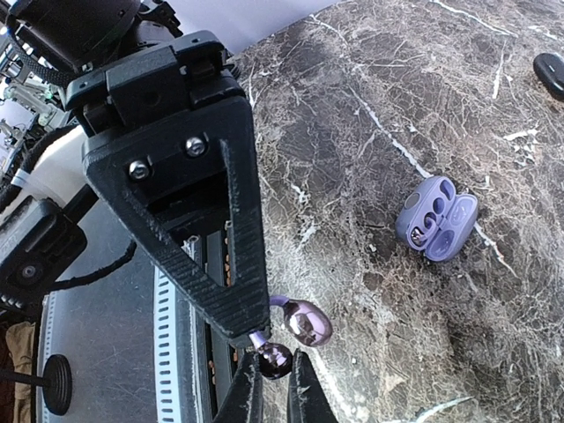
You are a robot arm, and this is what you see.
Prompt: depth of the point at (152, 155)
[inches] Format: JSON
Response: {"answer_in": 3.9}

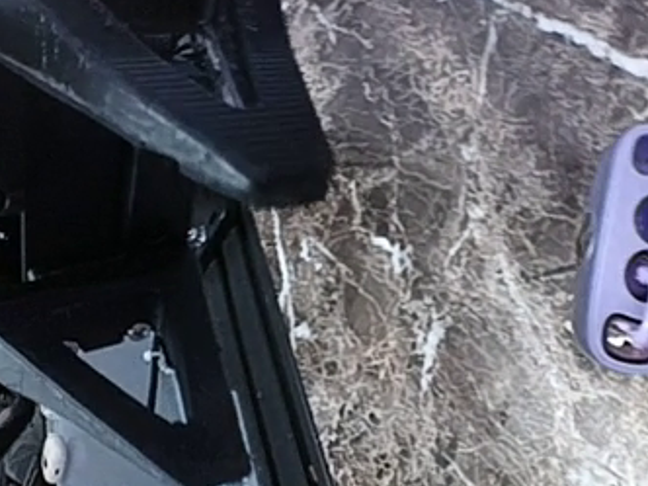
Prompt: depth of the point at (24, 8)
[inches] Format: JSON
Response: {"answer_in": 3.7}

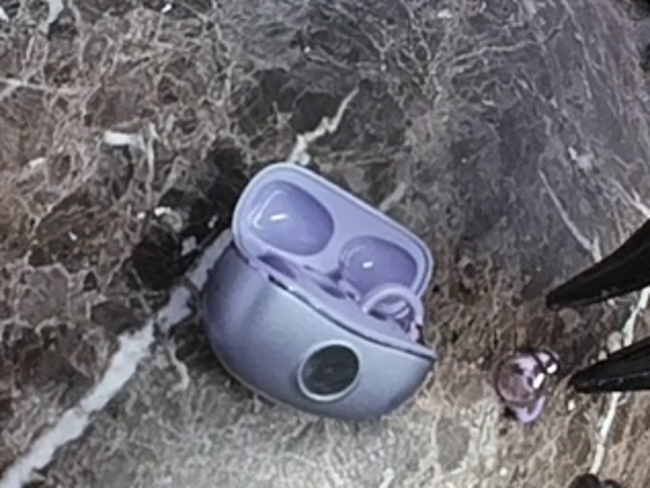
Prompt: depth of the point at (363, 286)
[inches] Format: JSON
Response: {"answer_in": 7.6}

